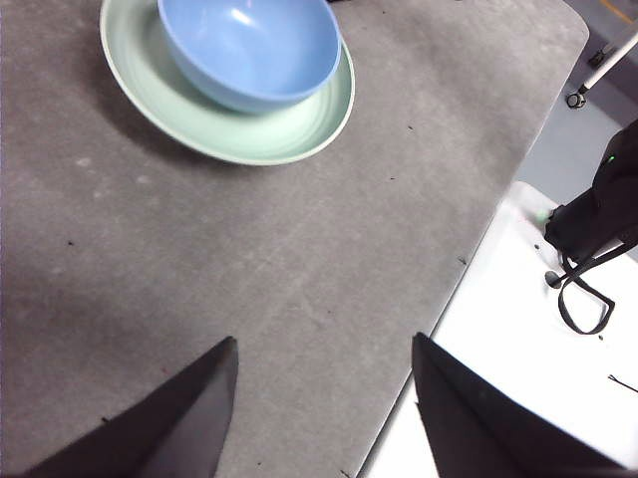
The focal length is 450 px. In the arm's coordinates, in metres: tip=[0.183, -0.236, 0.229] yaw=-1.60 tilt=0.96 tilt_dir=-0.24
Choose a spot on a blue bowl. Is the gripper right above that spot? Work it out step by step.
Blue bowl: at (249, 50)
Spot straight below the gripper: (235, 455)
Gap right in the picture ≈ -0.029 m, after correcting for the viewing angle (in raw pixels, the point is right of the landing spot)
Gap up in the picture ≈ 0.337 m
Picture right, in the arm's axes = (cos(yaw), sin(yaw)) = (cos(-1.60), sin(-1.60)) = (-0.029, -1.000)
Picture up, in the arm's axes = (-sin(yaw), cos(yaw)) = (1.000, -0.029)
Move = gap right × picture right + gap up × picture up = -0.029 × (-0.029, -1.000) + 0.337 × (1.000, -0.029) = (0.338, 0.019) m
New position = tip + move = (0.183, -0.236) + (0.338, 0.019) = (0.521, -0.217) m
Length of the move = √(0.338² + 0.019²) = 0.339 m
Lined up (within 0.02 m)? 0.339 ≥ 0.02, so no
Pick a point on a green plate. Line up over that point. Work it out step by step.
Green plate: at (249, 140)
Spot straight below the gripper: (235, 455)
Gap right in the picture ≈ -0.016 m, after correcting for the viewing angle (in raw pixels, the point is right of the landing spot)
Gap up in the picture ≈ 0.251 m
Picture right, in the arm's axes = (cos(yaw), sin(yaw)) = (cos(-1.60), sin(-1.60)) = (-0.029, -1.000)
Picture up, in the arm's axes = (-sin(yaw), cos(yaw)) = (1.000, -0.029)
Move = gap right × picture right + gap up × picture up = -0.016 × (-0.029, -1.000) + 0.251 × (1.000, -0.029) = (0.251, 0.009) m
New position = tip + move = (0.183, -0.236) + (0.251, 0.009) = (0.434, -0.227) m
Length of the move = √(0.251² + 0.009²) = 0.251 m
Lined up already (within 0.02 m)? 0.251 ≥ 0.02, so no
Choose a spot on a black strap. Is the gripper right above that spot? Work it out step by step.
Black strap: at (600, 295)
Spot straight below the gripper: (235, 455)
Gap right in the picture ≈ 0.356 m
Gap up in the picture ≈ 0.162 m
Picture right, in the arm's axes = (cos(yaw), sin(yaw)) = (cos(-1.60), sin(-1.60)) = (-0.029, -1.000)
Picture up, in the arm's axes = (-sin(yaw), cos(yaw)) = (1.000, -0.029)
Move = gap right × picture right + gap up × picture up = 0.356 × (-0.029, -1.000) + 0.162 × (1.000, -0.029) = (0.152, -0.361) m
New position = tip + move = (0.183, -0.236) + (0.152, -0.361) = (0.335, -0.597) m
Length of the move = √(0.152² + (-0.361)²) = 0.392 m
Lined up (within 0.02 m)? 0.392 ≥ 0.02, so no
